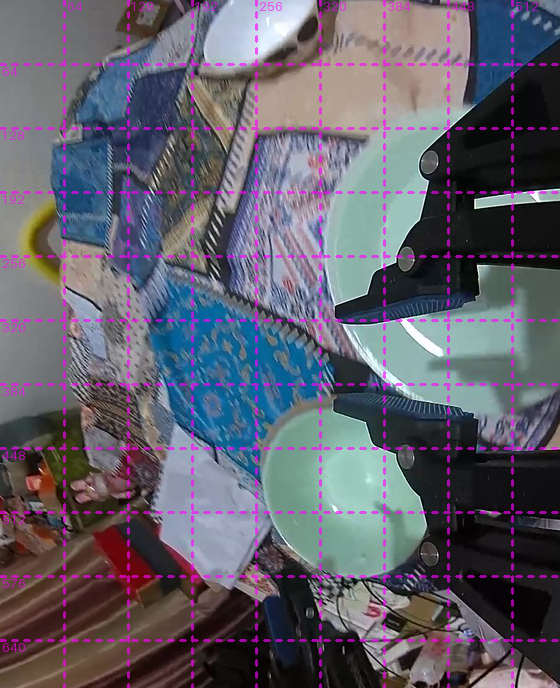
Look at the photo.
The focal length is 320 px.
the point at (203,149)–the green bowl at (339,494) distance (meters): 0.376
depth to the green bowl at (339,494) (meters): 0.270
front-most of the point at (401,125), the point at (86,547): point at (401,125)
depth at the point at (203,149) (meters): 0.300
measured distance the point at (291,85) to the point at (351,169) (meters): 0.131
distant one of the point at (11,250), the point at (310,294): point at (11,250)
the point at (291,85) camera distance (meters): 0.229
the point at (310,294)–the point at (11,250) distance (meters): 1.477
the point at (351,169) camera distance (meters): 0.195
